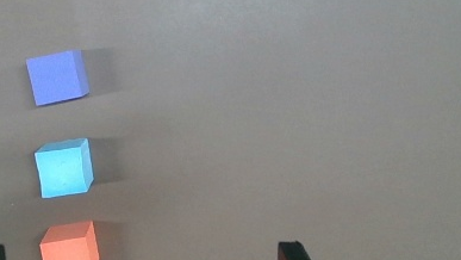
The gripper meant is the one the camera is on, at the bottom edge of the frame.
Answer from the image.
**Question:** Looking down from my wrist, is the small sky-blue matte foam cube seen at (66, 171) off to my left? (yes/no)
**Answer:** yes

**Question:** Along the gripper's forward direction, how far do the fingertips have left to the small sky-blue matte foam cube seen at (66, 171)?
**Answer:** Roughly 40.8 cm.

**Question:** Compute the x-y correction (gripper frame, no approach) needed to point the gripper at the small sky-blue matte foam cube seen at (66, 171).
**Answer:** Left 12.0 cm, then down 9.9 cm.

